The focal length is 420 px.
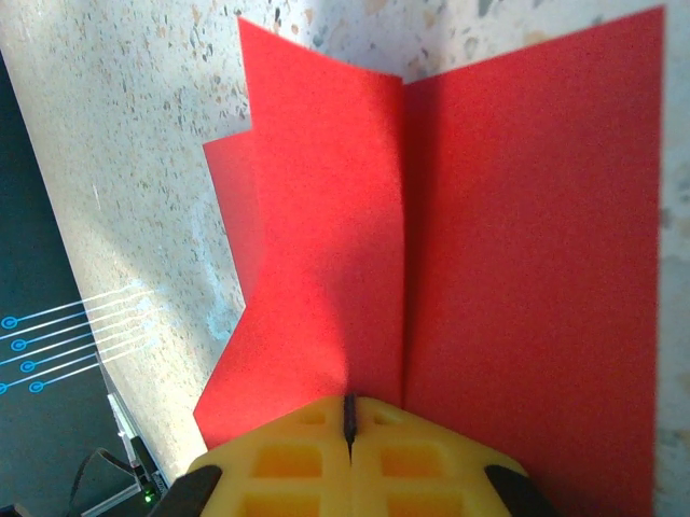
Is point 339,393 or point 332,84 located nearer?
point 332,84

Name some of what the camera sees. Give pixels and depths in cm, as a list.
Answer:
- paper (485,269): 6.0 cm

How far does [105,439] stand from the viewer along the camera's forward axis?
2.315 feet

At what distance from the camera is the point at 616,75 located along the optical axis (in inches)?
1.61

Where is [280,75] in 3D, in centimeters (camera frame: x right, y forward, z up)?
(-1.2, 7.7, 3.4)

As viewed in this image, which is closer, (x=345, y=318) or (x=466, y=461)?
(x=466, y=461)

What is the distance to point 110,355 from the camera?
511 mm

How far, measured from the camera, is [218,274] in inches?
5.50

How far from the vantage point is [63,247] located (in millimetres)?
587

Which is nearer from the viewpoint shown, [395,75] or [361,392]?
[395,75]

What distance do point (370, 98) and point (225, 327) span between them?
0.356ft

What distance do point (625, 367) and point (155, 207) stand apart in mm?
172

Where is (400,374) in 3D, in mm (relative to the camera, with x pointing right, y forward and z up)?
(10, 79, -21)

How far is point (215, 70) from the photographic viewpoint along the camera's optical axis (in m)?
0.102

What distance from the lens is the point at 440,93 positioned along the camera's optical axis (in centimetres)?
5.6

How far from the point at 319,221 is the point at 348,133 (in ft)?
0.062

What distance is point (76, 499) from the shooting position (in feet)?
2.273
